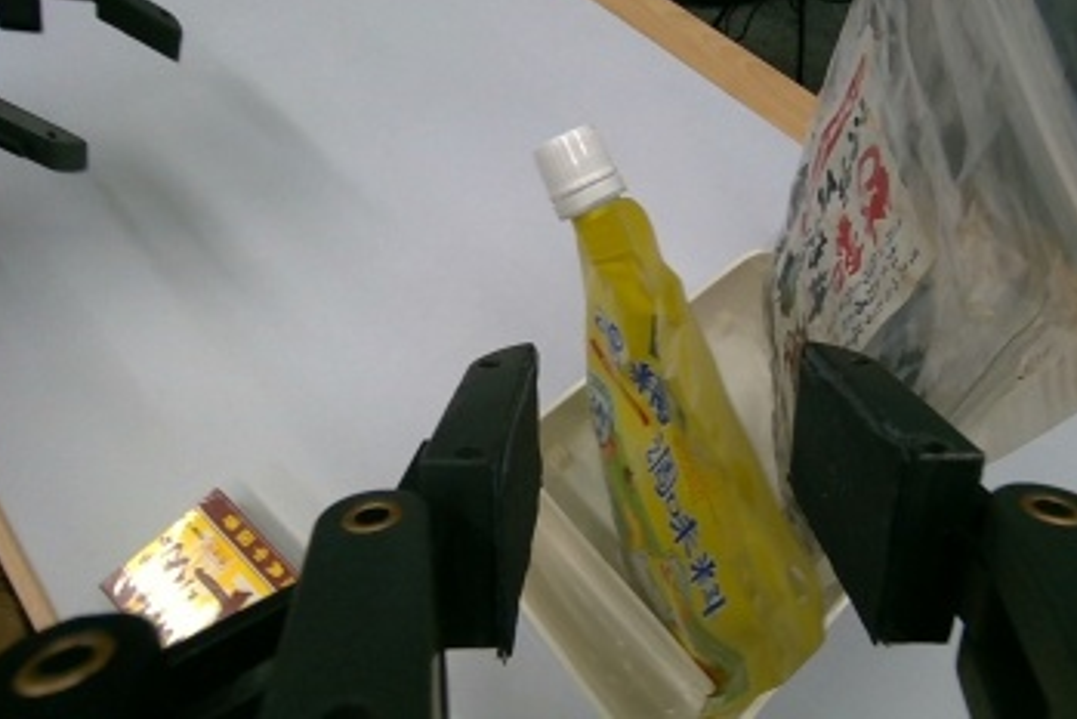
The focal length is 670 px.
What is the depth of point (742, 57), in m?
0.547
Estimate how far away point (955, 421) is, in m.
0.156
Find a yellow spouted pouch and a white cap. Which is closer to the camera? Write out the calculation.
Yellow spouted pouch: pixel (674, 473), depth: about 20.9 cm
White cap: pixel (578, 171), depth: about 18.0 cm
Compare the depths: 18.0 < 20.9
Closer to the camera: white cap
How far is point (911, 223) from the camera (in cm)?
17.6
